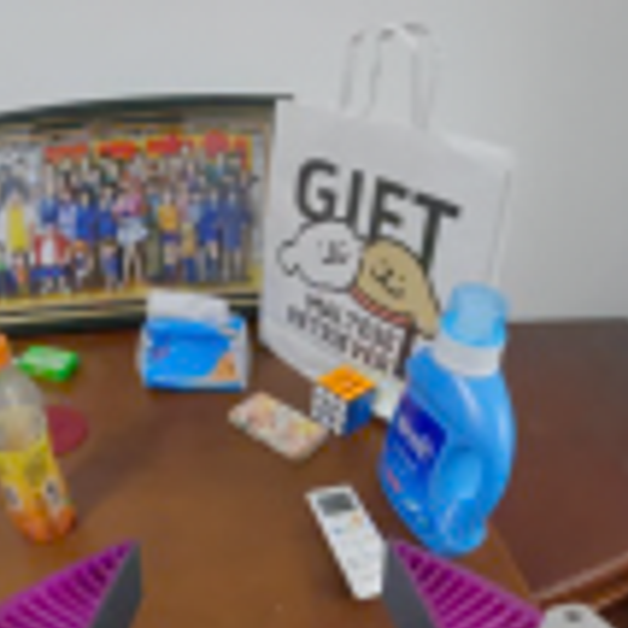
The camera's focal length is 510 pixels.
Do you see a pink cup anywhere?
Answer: no
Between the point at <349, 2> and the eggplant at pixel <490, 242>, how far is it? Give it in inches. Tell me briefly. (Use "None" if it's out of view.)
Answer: None
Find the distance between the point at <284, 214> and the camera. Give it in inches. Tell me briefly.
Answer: Roughly 25.7in.
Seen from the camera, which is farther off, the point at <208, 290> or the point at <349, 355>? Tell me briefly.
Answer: The point at <208, 290> lies farther out.
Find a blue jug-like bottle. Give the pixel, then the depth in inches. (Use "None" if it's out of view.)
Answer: <454, 419>, 16.5in
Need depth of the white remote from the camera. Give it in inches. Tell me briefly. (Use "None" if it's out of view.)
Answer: Its depth is about 17.5in.
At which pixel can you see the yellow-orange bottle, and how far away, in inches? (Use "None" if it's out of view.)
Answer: <20, 448>, 14.1in
